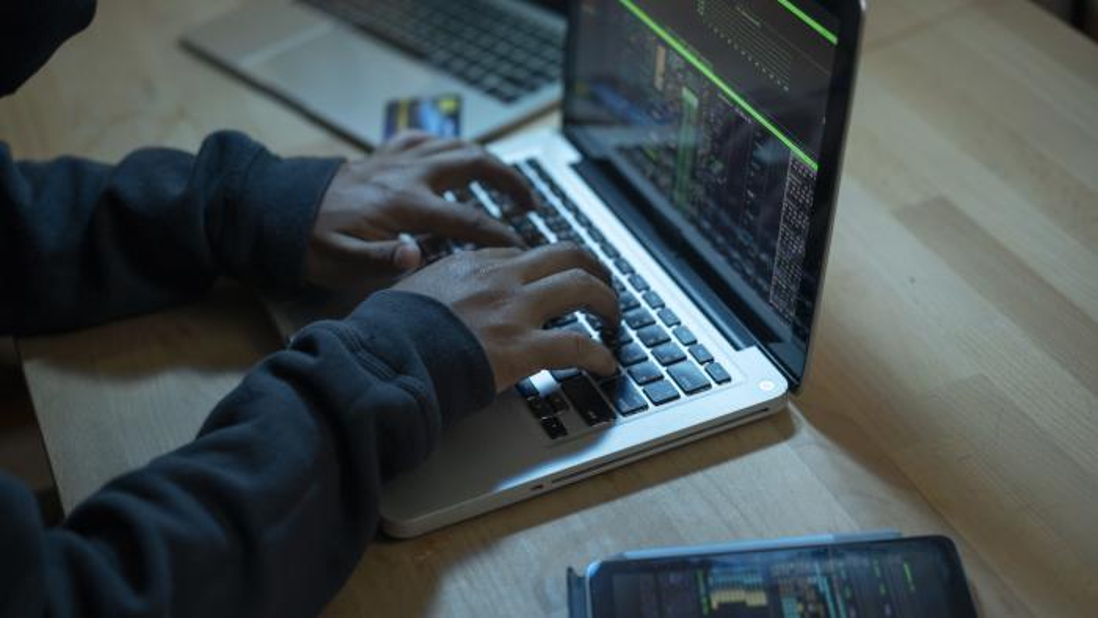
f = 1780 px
**Give an estimate of the distance between the colorful card on desk at (425, 115) and the laptop keyboard at (632, 342). Give it in cm. A rough figure will do.**
40 cm

**Is it the colorful card on desk or the laptop keyboard at (632, 342) that's closer to the camera?**
the laptop keyboard

